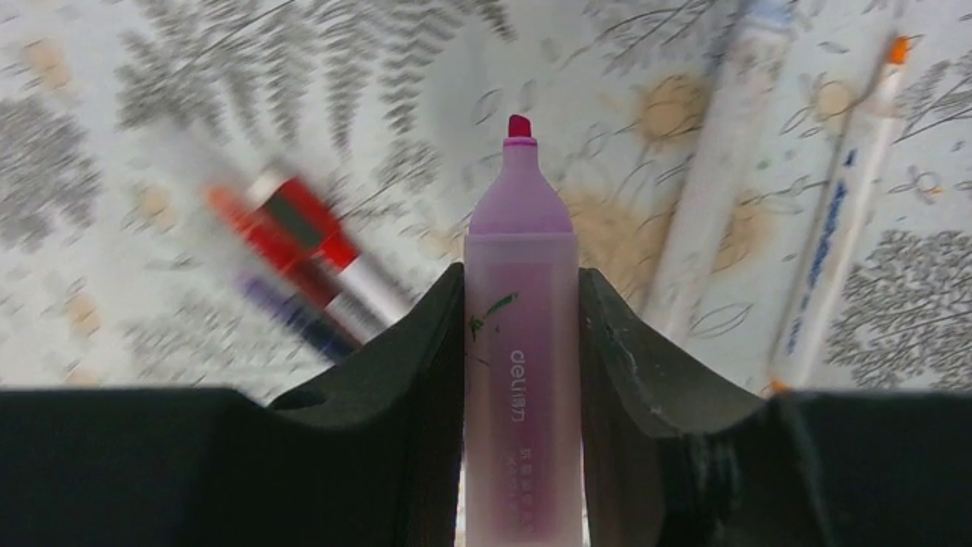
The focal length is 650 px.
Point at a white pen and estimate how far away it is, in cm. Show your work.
Location: (743, 85)
Opposite edges: (705, 123), (756, 139)
Span in the image = sqrt((756 - 705)^2 + (139 - 123)^2) = 53 px
Actual span: about 1.4 cm
Distance from the camera = focal length * actual span / span in the image = 650 * 1.4 / 53 = 17.2 cm
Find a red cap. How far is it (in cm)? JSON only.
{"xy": [520, 125], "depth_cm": 14.1}
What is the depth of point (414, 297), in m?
0.221
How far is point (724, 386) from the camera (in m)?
0.080
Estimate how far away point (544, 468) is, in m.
0.125
